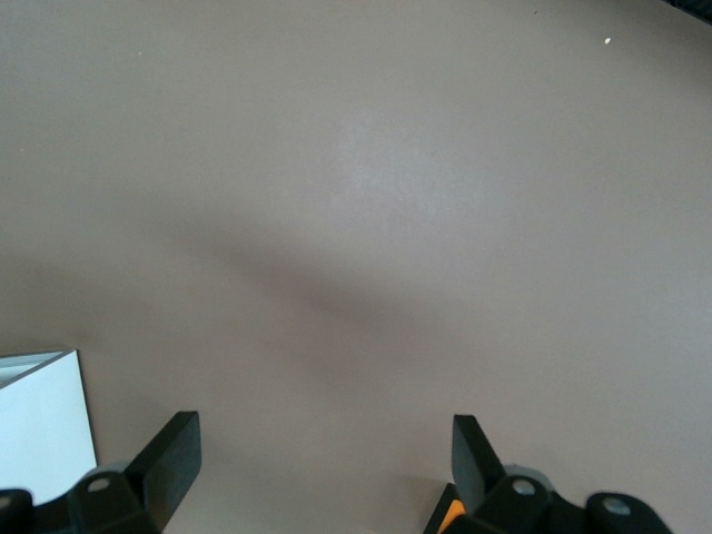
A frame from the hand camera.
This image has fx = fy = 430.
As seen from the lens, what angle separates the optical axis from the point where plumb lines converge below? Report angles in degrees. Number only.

7

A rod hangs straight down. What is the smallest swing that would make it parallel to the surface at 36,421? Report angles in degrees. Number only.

2

